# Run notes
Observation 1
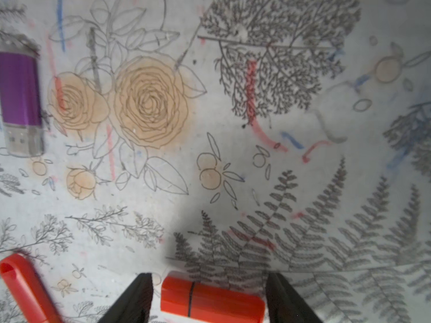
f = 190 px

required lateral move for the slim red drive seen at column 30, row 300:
Left
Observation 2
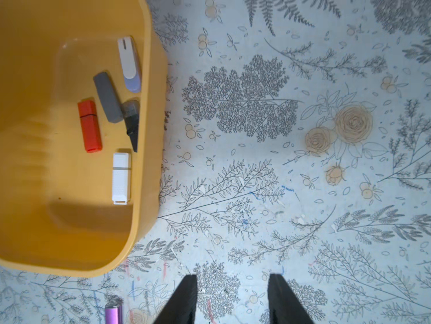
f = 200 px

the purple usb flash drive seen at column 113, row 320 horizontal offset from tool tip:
13.8 cm to the left
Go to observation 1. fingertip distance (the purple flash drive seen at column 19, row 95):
12.7 cm
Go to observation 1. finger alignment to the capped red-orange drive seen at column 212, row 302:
0.1 cm to the right / 1.6 cm down
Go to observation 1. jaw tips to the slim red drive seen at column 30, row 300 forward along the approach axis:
1.3 cm
